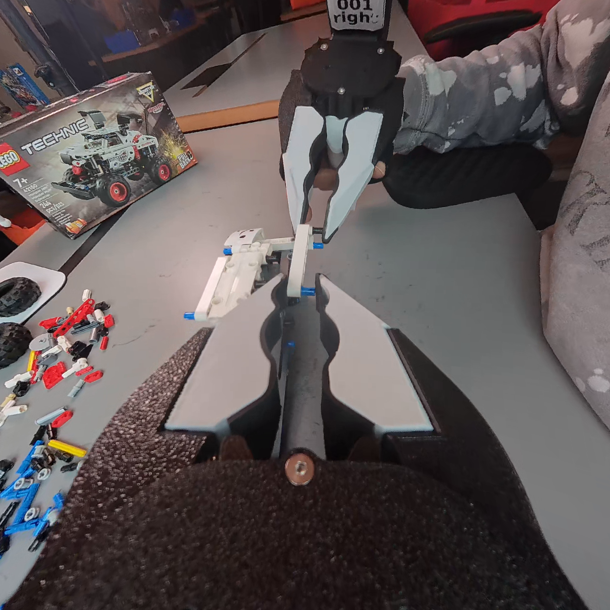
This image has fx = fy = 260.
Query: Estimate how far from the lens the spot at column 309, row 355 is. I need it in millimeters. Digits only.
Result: 224
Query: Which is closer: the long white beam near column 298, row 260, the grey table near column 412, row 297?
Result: long white beam
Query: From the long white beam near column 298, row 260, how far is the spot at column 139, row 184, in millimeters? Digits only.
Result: 459
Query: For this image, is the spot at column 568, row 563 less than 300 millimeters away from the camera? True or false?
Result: true
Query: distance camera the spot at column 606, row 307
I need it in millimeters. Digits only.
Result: 157
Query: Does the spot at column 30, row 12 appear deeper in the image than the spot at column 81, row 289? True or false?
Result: true
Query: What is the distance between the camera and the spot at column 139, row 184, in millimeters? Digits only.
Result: 454
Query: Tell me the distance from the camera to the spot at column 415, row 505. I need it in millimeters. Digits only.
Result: 47
